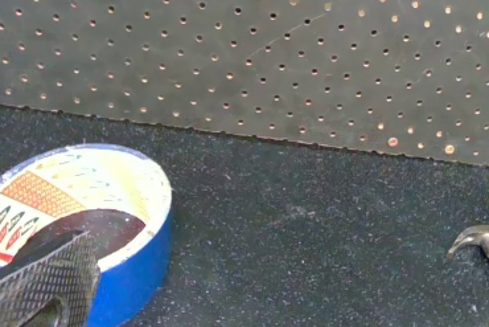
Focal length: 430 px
Find the left/right offset of the pegboard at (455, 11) relative to the tips of the gripper. -> Right 11.5 centimeters.
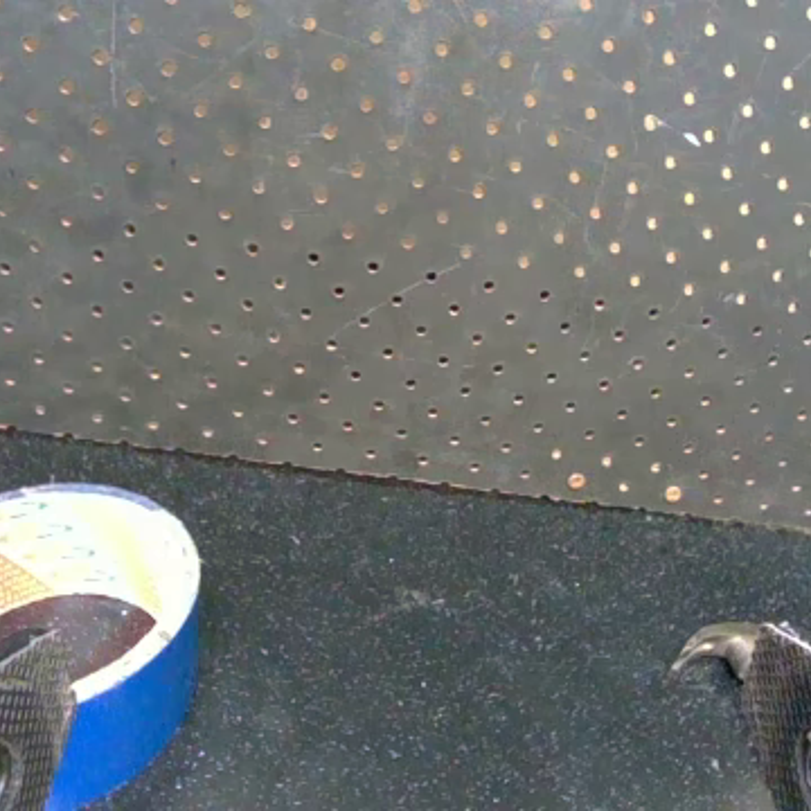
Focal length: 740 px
Find the left/right offset of the tape roll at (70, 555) relative to the tips of the gripper. -> Left 12.1 centimeters.
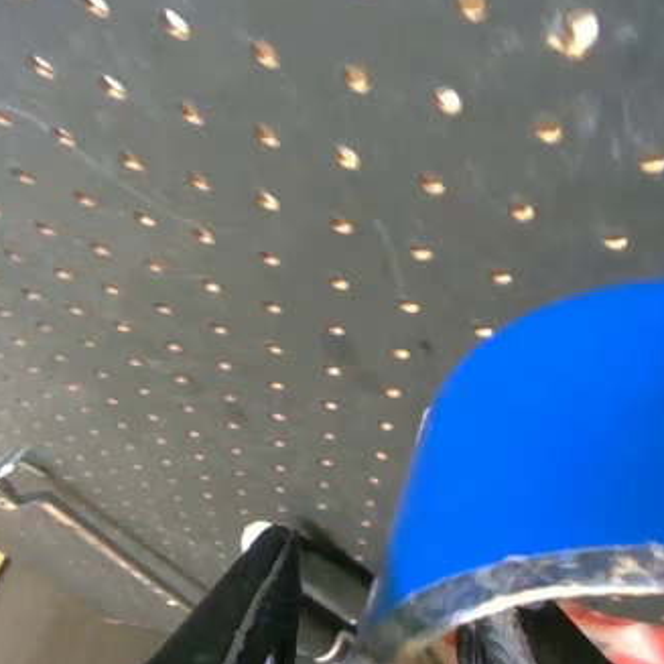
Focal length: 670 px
Find the left/right offset of the pegboard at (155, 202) relative to the tips of the gripper. -> Left 6.0 centimeters.
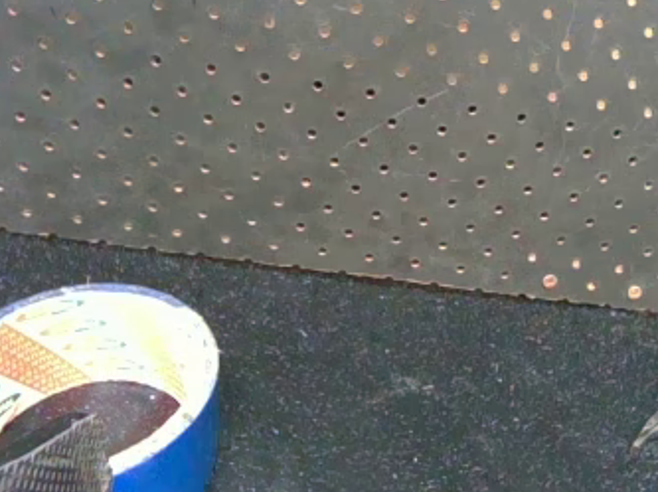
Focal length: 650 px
Find the left/right offset of the pegboard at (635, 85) relative to the tips of the gripper. -> Right 11.1 centimeters.
